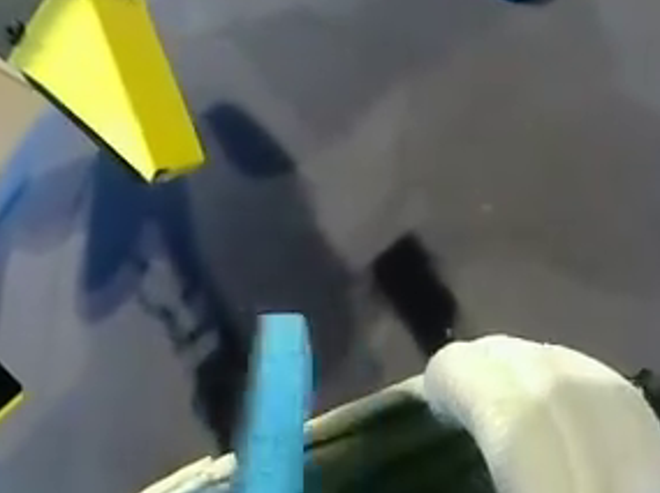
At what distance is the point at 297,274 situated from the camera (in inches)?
9.30

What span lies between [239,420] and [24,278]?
37.5cm

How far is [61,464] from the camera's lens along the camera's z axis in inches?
11.05

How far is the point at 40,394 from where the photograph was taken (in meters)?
0.335

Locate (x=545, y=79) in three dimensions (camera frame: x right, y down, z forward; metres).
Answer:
(0.103, -0.084, 0.209)

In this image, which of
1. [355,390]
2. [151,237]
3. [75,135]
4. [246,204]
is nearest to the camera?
[355,390]

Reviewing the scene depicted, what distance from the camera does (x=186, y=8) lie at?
0.497 m

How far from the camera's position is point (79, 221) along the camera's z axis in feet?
1.364

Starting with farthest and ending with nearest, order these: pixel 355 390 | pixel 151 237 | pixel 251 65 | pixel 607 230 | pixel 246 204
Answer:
pixel 251 65
pixel 151 237
pixel 246 204
pixel 355 390
pixel 607 230

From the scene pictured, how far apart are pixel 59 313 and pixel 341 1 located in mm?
338

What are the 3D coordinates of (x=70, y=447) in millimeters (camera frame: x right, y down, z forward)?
(-180, 135, 283)

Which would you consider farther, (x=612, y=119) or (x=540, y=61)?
(x=540, y=61)

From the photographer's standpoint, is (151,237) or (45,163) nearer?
(151,237)

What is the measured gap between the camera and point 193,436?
0.227 m

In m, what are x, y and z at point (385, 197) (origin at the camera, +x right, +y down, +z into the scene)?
(0.026, -0.023, 0.228)

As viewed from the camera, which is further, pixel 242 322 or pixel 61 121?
pixel 61 121

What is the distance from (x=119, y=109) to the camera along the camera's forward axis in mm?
69

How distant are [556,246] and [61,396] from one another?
34.0 cm

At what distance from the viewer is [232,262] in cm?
26.6

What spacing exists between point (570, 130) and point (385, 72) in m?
0.113

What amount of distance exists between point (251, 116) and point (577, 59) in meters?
0.206

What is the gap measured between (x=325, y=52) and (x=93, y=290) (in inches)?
9.62

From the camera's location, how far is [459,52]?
0.802 ft
